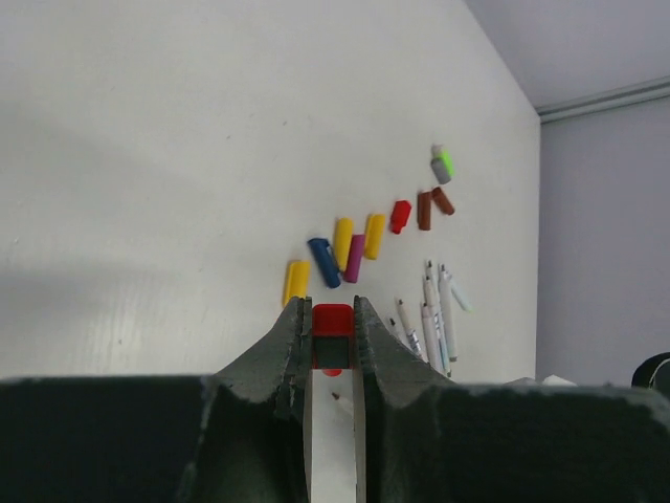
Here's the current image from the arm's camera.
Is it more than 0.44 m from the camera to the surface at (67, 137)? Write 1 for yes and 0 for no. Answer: 0
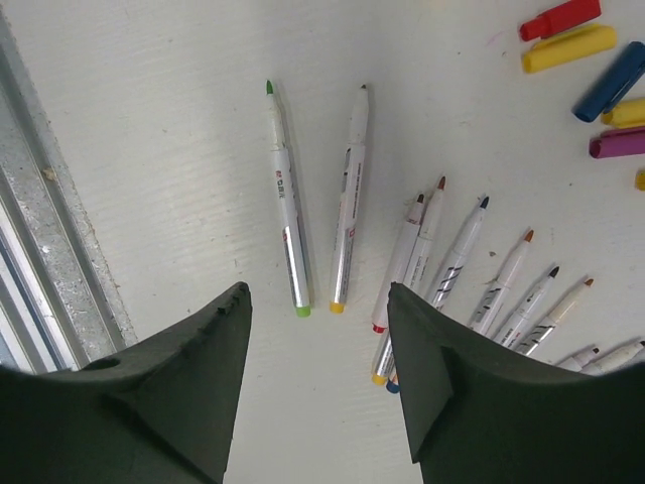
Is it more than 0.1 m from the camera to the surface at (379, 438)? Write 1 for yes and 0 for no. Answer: 1
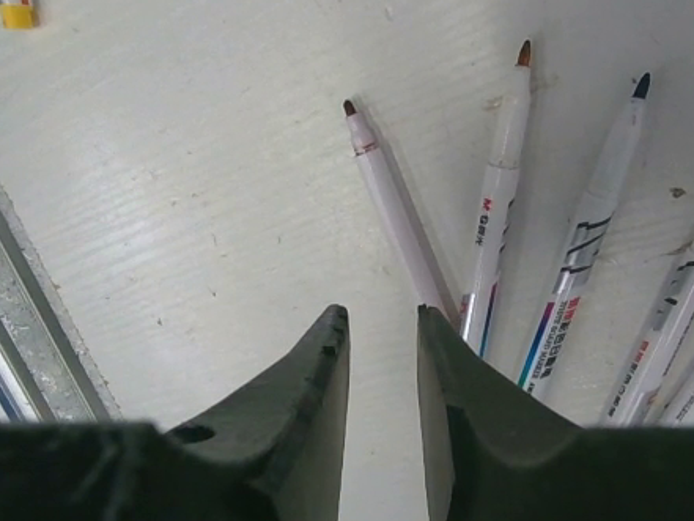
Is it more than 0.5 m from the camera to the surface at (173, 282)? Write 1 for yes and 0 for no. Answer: 0
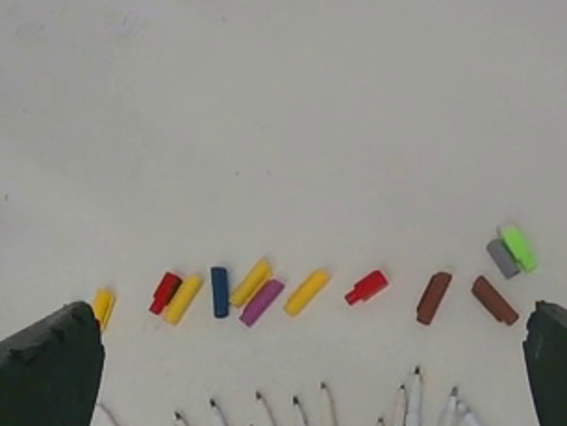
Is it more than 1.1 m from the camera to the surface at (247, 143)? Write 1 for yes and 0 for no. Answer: 0
